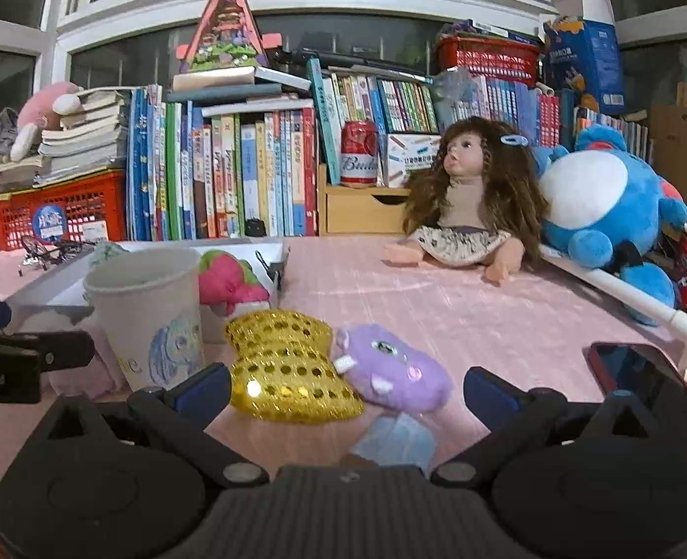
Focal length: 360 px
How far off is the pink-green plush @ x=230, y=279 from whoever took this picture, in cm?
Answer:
28.1 centimetres or so.
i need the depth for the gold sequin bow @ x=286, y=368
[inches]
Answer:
It's about 7.9 inches away.
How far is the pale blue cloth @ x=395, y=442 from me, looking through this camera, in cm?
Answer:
17.2 centimetres from the camera.
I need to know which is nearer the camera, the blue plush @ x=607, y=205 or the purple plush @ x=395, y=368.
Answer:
The purple plush is nearer the lens.
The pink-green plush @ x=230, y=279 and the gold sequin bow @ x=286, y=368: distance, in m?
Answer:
They're about 0.110 metres apart.
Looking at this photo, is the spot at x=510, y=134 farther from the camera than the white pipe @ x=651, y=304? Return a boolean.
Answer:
True
